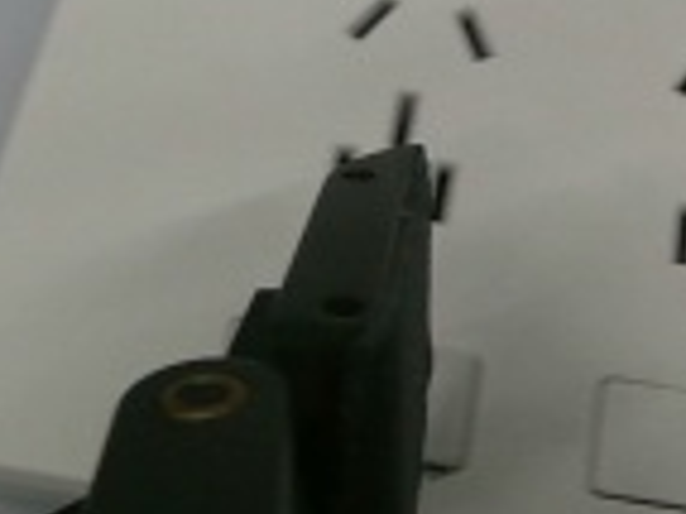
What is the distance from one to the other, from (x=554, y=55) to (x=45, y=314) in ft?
0.231

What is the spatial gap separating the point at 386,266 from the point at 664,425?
5.2cm

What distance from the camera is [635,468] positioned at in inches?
4.58

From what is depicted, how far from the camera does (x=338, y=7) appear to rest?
0.139 m

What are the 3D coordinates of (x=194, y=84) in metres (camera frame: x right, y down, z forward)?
(-0.018, -0.022, 0.137)

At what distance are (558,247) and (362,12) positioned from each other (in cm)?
4.1

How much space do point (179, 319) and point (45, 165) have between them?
0.086 feet

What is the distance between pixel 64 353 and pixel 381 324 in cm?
6.1

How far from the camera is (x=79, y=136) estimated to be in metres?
0.135

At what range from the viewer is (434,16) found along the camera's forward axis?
0.138 metres

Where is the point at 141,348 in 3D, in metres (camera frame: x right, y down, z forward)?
(-0.023, 0.010, 0.126)

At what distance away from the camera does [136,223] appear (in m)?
0.131

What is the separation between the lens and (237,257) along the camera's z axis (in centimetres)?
12.8

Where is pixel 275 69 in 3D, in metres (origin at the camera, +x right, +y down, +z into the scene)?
(-0.008, -0.024, 0.136)

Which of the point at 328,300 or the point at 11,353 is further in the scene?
the point at 11,353

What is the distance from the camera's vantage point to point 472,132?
13.2 centimetres

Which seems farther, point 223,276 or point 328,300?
point 223,276

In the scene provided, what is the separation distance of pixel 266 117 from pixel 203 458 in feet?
0.238

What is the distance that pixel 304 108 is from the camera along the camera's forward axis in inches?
5.29

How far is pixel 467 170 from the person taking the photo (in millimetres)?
130
